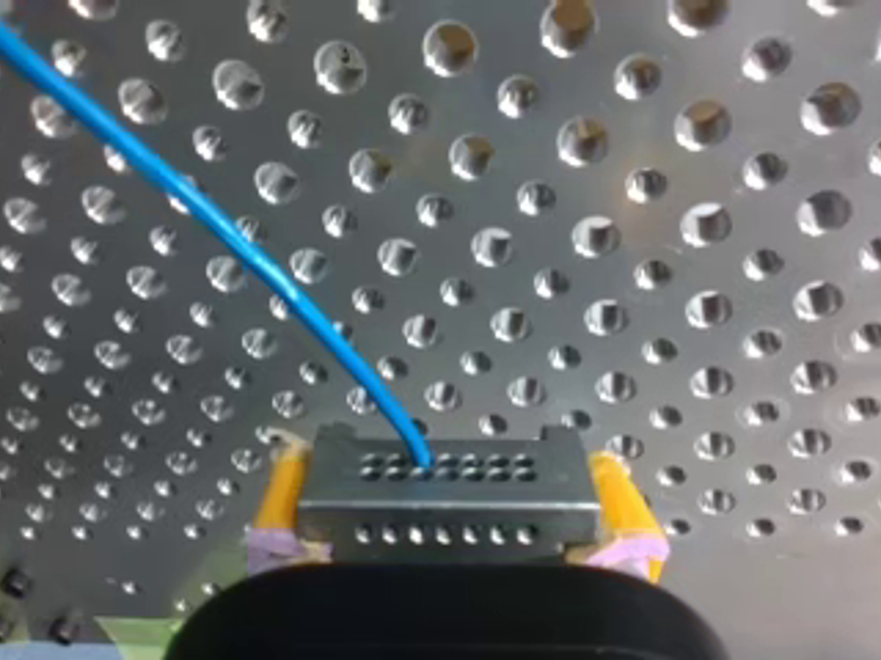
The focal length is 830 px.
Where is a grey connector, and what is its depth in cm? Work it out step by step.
Pixel: (452, 512)
Opposite edges: (301, 497), (598, 497)
Span in pixels = 598 - 301 = 297 px
Physical span: about 4.3 cm
Distance from the camera = focal length * physical span / span in pixels = 830 * 4.3 / 297 = 12.0 cm
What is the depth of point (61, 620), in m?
0.304
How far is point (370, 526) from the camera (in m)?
0.122
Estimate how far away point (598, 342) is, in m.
0.177
